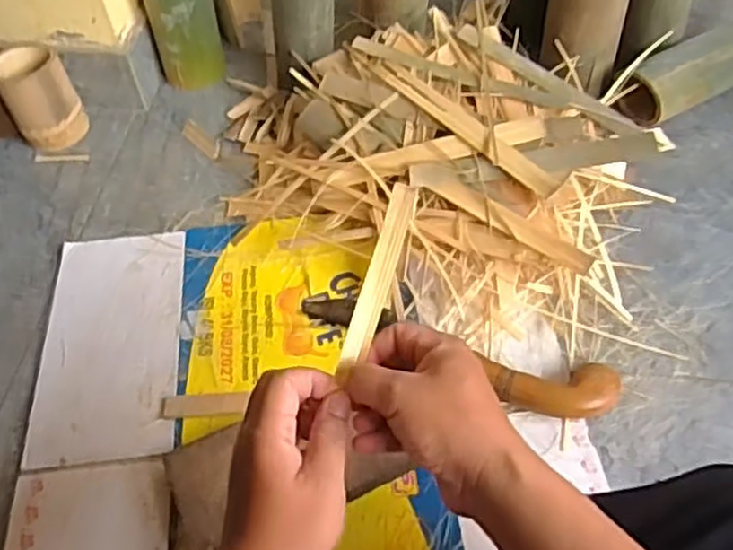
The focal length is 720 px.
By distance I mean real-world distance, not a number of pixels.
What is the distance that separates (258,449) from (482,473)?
12.9cm

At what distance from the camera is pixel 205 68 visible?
1.020 meters

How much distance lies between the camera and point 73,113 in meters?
0.963

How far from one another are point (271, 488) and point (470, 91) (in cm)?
59.2

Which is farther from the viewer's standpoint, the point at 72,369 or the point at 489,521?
the point at 72,369

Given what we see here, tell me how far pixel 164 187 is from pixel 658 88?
2.145ft

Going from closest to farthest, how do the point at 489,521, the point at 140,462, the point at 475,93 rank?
the point at 489,521, the point at 140,462, the point at 475,93

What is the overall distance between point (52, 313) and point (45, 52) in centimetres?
35.3

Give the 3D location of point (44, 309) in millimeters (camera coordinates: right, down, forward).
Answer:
(-369, 36, 829)

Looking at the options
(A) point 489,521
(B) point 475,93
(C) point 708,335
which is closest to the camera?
(A) point 489,521

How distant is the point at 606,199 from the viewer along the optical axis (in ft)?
2.885

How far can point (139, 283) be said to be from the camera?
2.729 feet

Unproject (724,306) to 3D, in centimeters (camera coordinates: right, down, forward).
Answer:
(39.1, 3.0, 80.1)

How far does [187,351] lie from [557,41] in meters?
0.614

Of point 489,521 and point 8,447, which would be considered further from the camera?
point 8,447

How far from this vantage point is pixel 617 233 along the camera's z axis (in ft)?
2.768

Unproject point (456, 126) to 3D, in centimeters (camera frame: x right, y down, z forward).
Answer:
(10.4, -17.7, 82.8)

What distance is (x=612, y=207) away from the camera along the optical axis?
866 mm

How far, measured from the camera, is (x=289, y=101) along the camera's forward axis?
0.971m

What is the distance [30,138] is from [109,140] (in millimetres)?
102

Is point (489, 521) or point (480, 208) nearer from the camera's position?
point (489, 521)

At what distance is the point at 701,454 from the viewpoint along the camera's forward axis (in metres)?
0.707

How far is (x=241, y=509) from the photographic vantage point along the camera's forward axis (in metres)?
0.439
